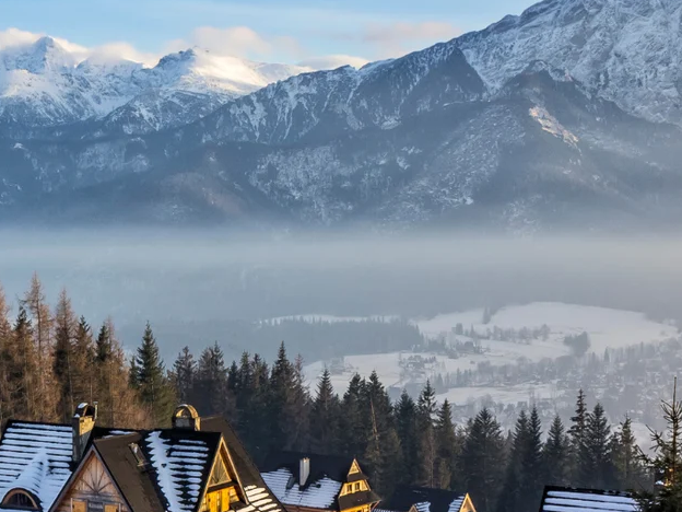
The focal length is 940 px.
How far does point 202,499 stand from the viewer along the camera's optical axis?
41861mm

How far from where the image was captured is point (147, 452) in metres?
43.2

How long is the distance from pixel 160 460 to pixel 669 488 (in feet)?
86.9

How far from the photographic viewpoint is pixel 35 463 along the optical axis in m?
42.1

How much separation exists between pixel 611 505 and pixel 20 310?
180ft

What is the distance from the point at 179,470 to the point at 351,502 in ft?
126

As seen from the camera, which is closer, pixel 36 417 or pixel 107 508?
pixel 107 508

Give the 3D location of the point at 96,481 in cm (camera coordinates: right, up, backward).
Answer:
(-1061, -981, -3963)

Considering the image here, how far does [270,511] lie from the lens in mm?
47292

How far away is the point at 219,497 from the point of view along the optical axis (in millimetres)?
43399

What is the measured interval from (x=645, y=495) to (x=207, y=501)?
2457 centimetres

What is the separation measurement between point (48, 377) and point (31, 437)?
3076cm

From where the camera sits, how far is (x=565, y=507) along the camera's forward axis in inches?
1398

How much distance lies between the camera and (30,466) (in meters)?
41.9

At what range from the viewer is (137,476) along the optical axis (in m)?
40.9

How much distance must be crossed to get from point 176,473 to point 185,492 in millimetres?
1132

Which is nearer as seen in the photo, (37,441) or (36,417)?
(37,441)

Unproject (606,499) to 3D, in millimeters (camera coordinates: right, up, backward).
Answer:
(9870, -9144, -35664)

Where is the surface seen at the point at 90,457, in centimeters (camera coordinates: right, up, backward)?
(-1082, -870, -3938)

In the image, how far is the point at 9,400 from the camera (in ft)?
230
